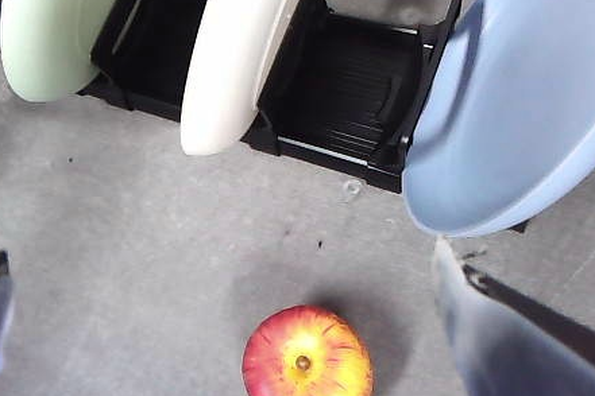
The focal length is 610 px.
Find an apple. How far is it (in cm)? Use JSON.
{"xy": [309, 373], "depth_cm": 32.5}
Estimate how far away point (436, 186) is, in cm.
35.7
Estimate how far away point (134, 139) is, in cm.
48.3
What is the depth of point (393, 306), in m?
0.384
